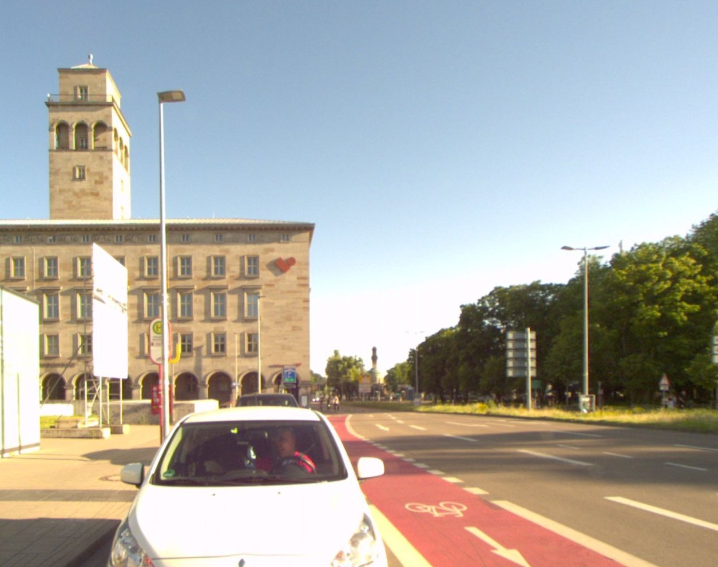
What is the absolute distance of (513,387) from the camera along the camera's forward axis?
81.1 m

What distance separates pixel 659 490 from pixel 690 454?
5.25 m

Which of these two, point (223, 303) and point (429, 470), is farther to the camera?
point (223, 303)

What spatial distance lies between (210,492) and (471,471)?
7.71 meters

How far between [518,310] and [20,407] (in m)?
74.8

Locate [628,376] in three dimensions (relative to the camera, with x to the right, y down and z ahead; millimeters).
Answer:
(27868, 10284, 58777)

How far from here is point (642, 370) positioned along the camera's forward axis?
5930cm

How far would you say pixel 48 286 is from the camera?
52.6m

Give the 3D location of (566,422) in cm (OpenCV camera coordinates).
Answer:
(928, 645, 2458)

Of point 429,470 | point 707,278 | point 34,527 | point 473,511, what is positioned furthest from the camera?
point 707,278

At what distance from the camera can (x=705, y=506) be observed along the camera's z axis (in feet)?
24.3

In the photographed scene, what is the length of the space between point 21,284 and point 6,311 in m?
48.7

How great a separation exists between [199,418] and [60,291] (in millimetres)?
35271

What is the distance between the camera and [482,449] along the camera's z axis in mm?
14577

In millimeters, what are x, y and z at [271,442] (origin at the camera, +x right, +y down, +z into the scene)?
(-677, 1198, 3770)

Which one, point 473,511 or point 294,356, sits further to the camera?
point 294,356

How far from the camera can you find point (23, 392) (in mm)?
12369

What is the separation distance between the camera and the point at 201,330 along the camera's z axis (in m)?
54.3

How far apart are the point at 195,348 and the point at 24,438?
140 ft

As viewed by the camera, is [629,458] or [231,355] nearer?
[629,458]

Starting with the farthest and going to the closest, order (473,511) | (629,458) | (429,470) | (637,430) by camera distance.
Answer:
(637,430), (629,458), (429,470), (473,511)

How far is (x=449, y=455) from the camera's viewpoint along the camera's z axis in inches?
525

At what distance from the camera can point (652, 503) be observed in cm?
762
